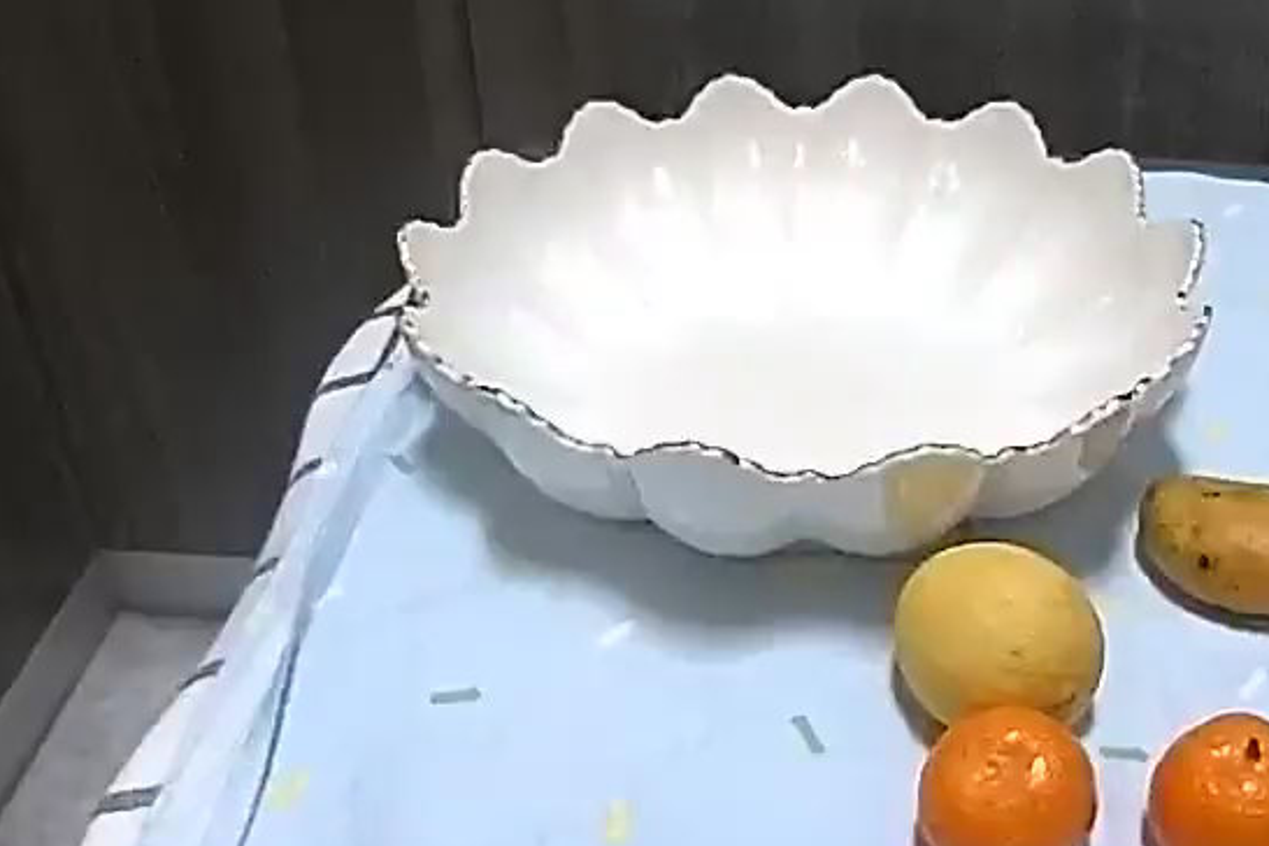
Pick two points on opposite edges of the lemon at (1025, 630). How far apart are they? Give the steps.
Physical size ~ 5.5 cm
Endpoints: (893, 633), (1100, 629)
Size in pixels = sqrt((1100 - 893)**2 + (633 - 629)**2) = 207 px
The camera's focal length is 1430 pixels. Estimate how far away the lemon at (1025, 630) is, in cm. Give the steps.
Depth = focal length * physical size / size in pixels = 1430 * 5.5 / 207 = 38.0 cm
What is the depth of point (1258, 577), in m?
0.408
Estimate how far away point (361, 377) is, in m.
0.556
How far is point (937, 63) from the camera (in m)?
0.779
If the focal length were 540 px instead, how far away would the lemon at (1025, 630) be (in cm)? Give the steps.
Depth = focal length * physical size / size in pixels = 540 * 5.5 / 207 = 14.3 cm
